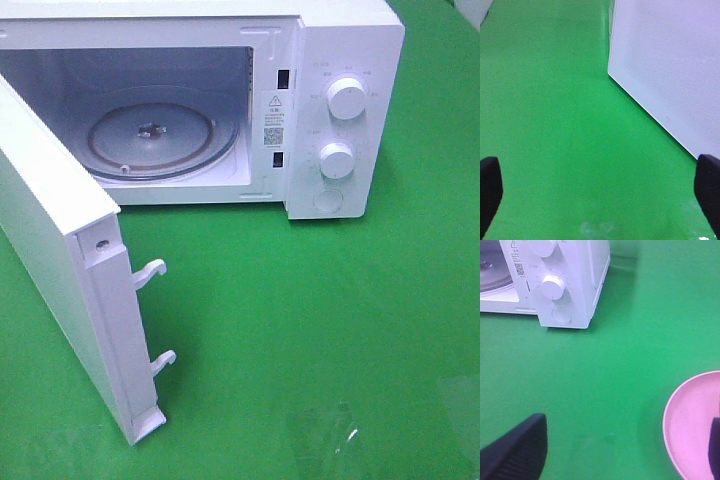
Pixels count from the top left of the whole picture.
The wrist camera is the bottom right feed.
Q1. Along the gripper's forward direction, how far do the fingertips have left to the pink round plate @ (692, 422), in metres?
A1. Roughly 0.24 m.

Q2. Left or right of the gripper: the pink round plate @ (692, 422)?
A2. The pink round plate @ (692, 422)? right.

